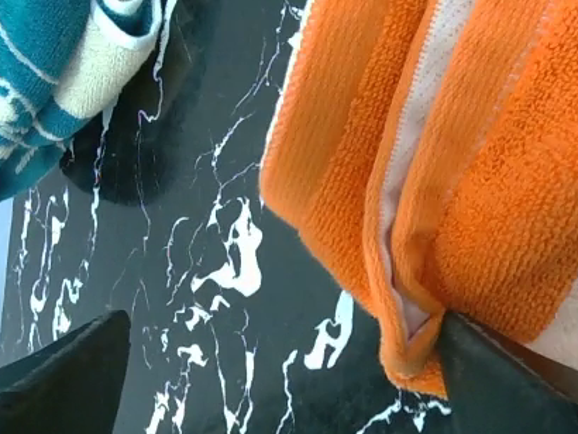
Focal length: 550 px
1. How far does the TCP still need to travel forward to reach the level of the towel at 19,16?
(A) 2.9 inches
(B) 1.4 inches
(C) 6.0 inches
(C) 6.0 inches
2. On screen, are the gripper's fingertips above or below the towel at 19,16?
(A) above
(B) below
(B) below
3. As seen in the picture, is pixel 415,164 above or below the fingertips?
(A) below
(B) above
(B) above
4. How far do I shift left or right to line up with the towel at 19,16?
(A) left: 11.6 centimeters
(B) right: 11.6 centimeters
(A) left: 11.6 centimeters
